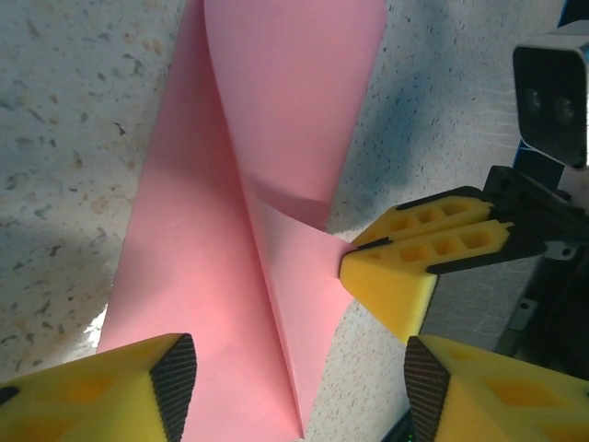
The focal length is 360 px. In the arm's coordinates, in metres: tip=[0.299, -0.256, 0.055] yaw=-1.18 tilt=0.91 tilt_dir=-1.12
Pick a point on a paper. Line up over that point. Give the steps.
Paper: at (217, 267)
Going straight down, the gripper lands at: (193, 289)
Error right in the image: about 0.010 m
Error up in the image: about 0.004 m
Image right, in the arm's axes = (cos(yaw), sin(yaw)) = (cos(-1.18), sin(-1.18)) = (0.381, -0.925)
Image up, in the arm's axes = (-sin(yaw), cos(yaw)) = (0.925, 0.381)
Move = error right * image right + error up * image up = 0.010 * (0.381, -0.925) + 0.004 * (0.925, 0.381) = (0.008, -0.008) m
New position = tip + move = (0.299, -0.256) + (0.008, -0.008) = (0.307, -0.264) m
Distance to move = sqrt(0.008^2 + (-0.008)^2) = 0.011 m
Lined up before moving (within 0.02 m)? 0.011 < 0.02, so yes
